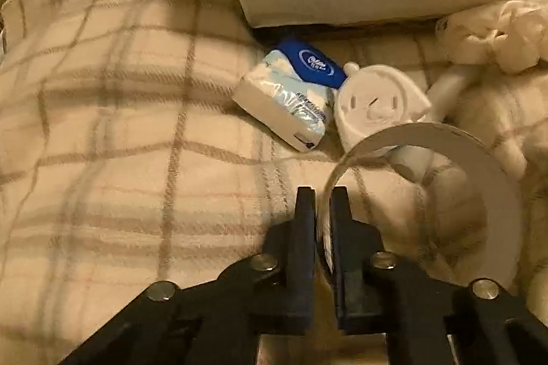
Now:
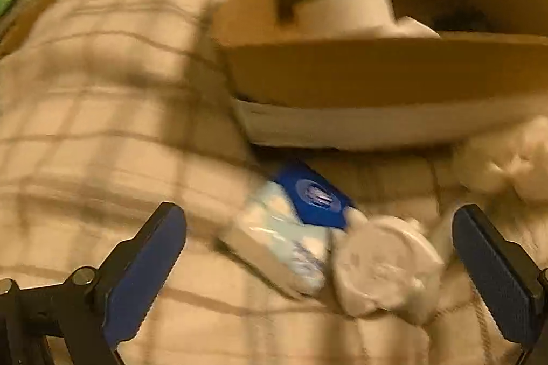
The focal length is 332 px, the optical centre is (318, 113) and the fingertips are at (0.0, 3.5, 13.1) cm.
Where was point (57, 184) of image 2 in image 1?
[75, 75]
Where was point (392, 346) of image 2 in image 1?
[393, 192]
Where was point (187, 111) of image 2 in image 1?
[191, 7]
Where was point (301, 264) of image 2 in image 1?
[304, 111]
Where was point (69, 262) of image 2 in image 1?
[88, 142]
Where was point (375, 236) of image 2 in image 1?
[370, 79]
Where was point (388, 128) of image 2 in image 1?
[374, 1]
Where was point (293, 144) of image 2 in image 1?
[290, 22]
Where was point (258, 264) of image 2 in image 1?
[265, 119]
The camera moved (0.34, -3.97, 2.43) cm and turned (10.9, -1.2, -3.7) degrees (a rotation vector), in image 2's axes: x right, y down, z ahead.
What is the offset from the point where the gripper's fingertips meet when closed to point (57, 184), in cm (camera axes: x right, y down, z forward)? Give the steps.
Match in image 1: (75, 75)
Lens distortion: too large to triangulate
Depth ≈ 13.7 cm
Right of the camera ≈ -14.3 cm
Down from the camera ≈ 3.9 cm
Offset = (right, down, depth) - fingertips = (-14.3, 3.9, 13.7) - (0.0, 3.5, 13.1) = (-14.3, 0.4, 0.6) cm
Between the fingers? no
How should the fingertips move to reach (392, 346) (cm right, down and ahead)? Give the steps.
Match in image 1: (393, 192)
Lens distortion: too large to triangulate
Depth ≈ 13.2 cm
Right of the camera ≈ 3.7 cm
Down from the camera ≈ 11.6 cm
Offset = (right, down, depth) - fingertips = (3.7, 11.6, 13.2) - (0.0, 3.5, 13.1) = (3.7, 8.1, 0.1) cm
Between the fingers? no
